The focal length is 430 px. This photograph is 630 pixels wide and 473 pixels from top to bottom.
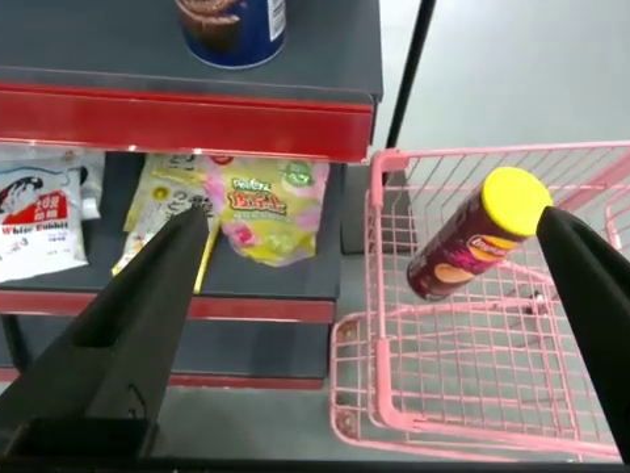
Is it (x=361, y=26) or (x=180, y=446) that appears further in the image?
(x=180, y=446)

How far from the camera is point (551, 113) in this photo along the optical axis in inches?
63.22

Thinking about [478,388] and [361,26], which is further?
[478,388]

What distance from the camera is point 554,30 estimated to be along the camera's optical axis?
179.3 centimetres

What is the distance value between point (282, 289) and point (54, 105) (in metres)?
0.428

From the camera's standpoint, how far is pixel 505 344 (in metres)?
1.090

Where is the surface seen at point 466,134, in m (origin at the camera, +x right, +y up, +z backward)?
(0.551, 0.369, -1.537)

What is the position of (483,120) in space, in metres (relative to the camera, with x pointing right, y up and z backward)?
(0.627, 0.431, -1.566)

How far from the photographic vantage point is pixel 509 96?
5.317 feet

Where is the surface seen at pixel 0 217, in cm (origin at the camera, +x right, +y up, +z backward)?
(-45.9, 2.8, -65.3)

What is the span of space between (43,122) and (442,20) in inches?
71.82

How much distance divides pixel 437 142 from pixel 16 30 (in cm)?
139.3

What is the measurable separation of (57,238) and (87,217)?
0.051 meters

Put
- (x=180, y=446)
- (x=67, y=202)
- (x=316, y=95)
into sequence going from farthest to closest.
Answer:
(x=180, y=446), (x=67, y=202), (x=316, y=95)

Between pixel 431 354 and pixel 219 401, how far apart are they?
537 mm

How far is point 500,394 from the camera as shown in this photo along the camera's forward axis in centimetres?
105.8

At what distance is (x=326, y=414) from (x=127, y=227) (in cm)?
66.6

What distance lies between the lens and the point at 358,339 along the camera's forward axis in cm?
101.2

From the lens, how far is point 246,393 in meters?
1.071

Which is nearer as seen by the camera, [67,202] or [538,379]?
[67,202]

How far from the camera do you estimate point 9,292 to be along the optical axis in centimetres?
65.4

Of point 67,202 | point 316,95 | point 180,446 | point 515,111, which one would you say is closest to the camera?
point 316,95

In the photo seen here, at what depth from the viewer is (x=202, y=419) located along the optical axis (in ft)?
3.454
